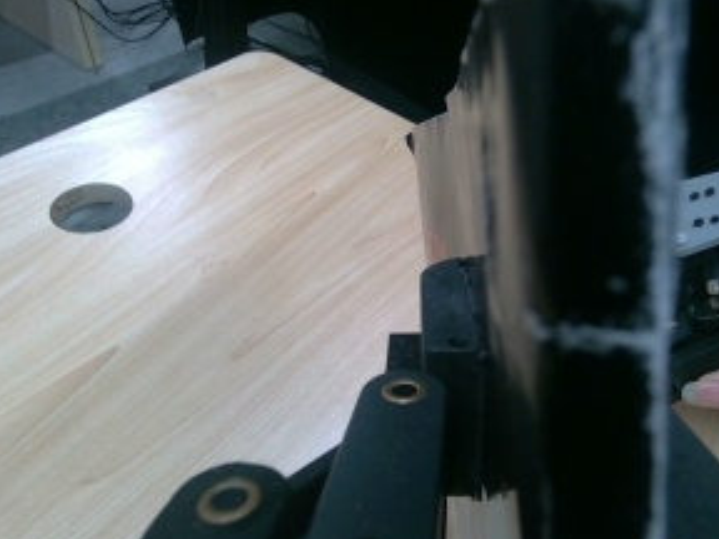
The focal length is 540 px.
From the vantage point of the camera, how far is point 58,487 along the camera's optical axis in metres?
0.262

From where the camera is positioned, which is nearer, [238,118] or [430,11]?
[238,118]

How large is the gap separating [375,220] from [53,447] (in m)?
0.238

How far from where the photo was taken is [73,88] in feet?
4.810

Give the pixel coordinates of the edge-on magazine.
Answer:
(572,225)

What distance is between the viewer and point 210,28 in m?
1.377

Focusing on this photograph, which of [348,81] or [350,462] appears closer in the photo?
[350,462]

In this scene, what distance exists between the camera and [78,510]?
25.6 centimetres

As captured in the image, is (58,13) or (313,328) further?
(58,13)

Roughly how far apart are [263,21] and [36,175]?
1364 mm

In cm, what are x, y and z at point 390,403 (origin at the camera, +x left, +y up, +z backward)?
(-0.4, -1.8, -7.1)

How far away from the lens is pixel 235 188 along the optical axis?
1.350 ft

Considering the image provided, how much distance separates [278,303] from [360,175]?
0.471 ft

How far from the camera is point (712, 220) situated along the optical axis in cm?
23.8

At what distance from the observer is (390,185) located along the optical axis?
17.03 inches

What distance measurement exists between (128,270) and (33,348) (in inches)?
2.64

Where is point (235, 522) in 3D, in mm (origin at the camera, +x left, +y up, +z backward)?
(13, -26, -58)

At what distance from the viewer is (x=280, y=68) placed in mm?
532
